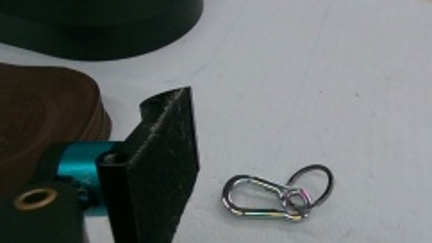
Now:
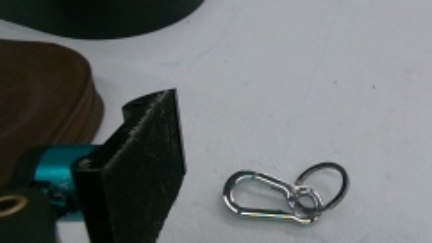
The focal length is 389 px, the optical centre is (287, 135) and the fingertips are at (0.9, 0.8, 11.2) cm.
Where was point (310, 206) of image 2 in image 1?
[300, 204]
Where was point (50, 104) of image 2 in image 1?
[65, 122]
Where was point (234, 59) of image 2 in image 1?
[228, 74]
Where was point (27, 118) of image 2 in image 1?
[45, 136]
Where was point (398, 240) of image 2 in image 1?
[380, 231]
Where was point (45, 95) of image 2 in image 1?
[60, 114]
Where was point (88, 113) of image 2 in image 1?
[98, 129]
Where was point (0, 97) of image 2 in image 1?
[20, 117]
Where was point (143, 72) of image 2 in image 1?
[145, 89]
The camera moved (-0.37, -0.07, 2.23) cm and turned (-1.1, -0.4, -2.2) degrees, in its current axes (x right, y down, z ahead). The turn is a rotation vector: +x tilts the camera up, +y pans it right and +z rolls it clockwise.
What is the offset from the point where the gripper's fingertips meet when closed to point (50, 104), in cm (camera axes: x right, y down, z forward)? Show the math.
Match in image 1: (65, 122)
Lens distortion: small
With the camera's turn undone = (65, 122) rotated by (1.1, 0.4, 2.2) degrees = (69, 106)
Parallax in x = 69 - 50 = 19 px
Pixels from centre = 69 - 287 = -218 px
Depth = (focal length * move right - pixels from centre * move ahead) / parallax = (389 * (-0.37) - (-218) * 2.23) / 19 = (-143.93 - (-486.14)) / 19 = 342.21 / 19 = 18.0 cm
Right of the camera = (x - centre x) * depth / focal length = (50 - 287) * 18.0 / 389 = -11.0 cm
Down from the camera = (y - centre y) * depth / focal length = (104 - 135) * 18.0 / 389 = -1.4 cm
Offset = (right, down, depth) - fingertips = (-11.0, -1.4, 18.0) - (0.9, 0.8, 11.2) = (-11.9, -2.2, 6.8) cm
Would the fingertips close on that exact spot? no
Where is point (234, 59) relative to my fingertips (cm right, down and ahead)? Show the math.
Match in image 1: (228, 74)
Lens distortion: small
With the camera's turn undone = (228, 74) rotated by (1.1, 0.4, 2.2) degrees = (233, 64)
Parallax in y = 64 - 59 = 5 px, too small to triangulate
Depth by eye ~ 25.9 cm
Right of the camera = (x - centre x) * depth / focal length = (234 - 287) * 25.9 / 389 = -3.5 cm
Down from the camera = (y - centre y) * depth / focal length = (59 - 135) * 25.9 / 389 = -5.1 cm
Offset = (right, down, depth) - fingertips = (-3.5, -5.1, 25.9) - (0.9, 0.8, 11.2) = (-4.4, -5.9, 14.7) cm
Would the fingertips close on that exact spot? no
